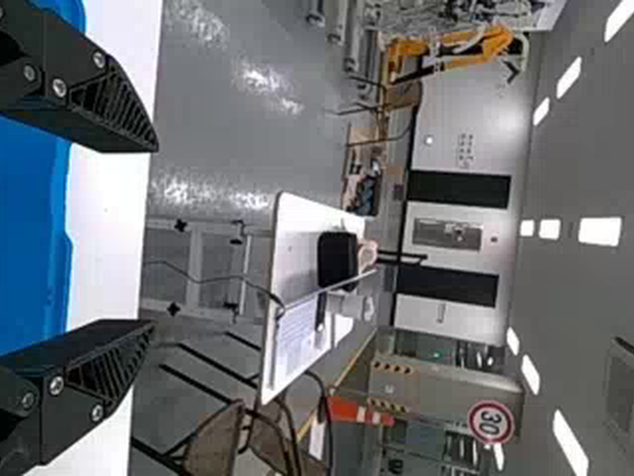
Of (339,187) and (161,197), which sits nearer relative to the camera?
(161,197)

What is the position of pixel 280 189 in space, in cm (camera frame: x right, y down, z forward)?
(-26.4, -34.6, 304.6)

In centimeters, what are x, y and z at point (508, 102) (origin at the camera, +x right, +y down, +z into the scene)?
(414.1, -295.5, 940.9)

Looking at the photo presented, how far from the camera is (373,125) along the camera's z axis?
5697mm

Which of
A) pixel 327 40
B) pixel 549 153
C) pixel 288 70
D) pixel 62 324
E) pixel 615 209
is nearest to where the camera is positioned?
pixel 62 324

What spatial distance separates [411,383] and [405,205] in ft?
13.640

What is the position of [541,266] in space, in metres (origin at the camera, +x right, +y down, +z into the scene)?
(3.763, 0.482, 7.300)

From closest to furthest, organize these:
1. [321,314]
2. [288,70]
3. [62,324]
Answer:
[62,324] < [321,314] < [288,70]

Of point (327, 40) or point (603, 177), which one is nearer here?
point (327, 40)

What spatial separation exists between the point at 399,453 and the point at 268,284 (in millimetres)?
10525

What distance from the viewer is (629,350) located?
12.158ft

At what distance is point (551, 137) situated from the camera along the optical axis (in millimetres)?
7712

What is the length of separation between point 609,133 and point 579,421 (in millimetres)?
3221

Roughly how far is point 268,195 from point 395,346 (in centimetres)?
795.0

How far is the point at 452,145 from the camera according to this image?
9.837 metres

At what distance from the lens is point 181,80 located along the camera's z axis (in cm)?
184.9

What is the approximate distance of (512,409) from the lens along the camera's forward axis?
750.3 centimetres

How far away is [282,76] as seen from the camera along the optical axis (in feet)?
9.411

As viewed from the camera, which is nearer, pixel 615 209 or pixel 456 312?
pixel 615 209

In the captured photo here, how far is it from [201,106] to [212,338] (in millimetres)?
1216

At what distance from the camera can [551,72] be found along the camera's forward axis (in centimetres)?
817.5

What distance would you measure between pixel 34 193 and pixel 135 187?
0.621ft

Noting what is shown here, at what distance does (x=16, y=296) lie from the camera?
341 millimetres
